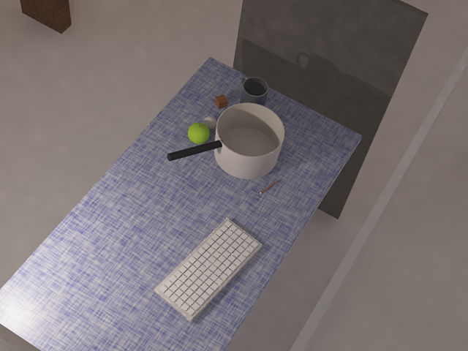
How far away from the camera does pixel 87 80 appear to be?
10.835 feet

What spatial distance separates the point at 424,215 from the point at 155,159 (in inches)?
56.86

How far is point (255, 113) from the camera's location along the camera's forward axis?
2.153m

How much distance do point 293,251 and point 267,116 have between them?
91.8 cm

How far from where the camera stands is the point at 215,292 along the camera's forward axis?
1.873m

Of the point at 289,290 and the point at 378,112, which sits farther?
the point at 289,290

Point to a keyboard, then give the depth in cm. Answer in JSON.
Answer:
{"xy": [208, 269], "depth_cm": 190.6}

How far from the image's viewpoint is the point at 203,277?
189.2 centimetres

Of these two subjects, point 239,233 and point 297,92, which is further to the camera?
point 297,92

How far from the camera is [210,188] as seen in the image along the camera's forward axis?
81.64 inches

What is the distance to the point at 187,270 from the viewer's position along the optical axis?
189.8cm

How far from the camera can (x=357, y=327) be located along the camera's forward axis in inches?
108.11

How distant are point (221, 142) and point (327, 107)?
2.195 feet

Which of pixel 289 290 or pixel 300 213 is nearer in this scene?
pixel 300 213

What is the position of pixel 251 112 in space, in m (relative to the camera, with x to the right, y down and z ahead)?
(0.052, -0.189, 2.153)

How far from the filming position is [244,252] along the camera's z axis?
1947 millimetres

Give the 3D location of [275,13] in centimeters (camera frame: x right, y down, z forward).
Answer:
(13.8, -54.0, 237.8)

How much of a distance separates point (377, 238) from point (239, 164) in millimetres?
1145

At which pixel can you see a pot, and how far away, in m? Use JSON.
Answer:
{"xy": [243, 138], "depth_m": 2.184}
